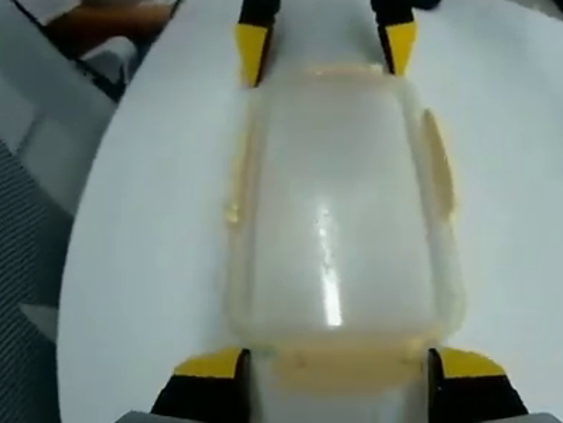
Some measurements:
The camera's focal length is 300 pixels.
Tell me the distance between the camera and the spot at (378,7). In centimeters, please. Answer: 15.6 cm
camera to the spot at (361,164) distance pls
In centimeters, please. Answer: 16.4 cm
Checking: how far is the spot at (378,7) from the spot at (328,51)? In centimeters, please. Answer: 6.7 cm
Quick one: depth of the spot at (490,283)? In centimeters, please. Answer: 12.4 cm
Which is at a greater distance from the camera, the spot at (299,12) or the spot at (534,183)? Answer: the spot at (299,12)
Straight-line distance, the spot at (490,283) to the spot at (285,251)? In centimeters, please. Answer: 10.8 cm
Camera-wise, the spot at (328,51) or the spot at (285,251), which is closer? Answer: the spot at (285,251)
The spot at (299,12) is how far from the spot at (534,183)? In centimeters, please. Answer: 26.8 cm
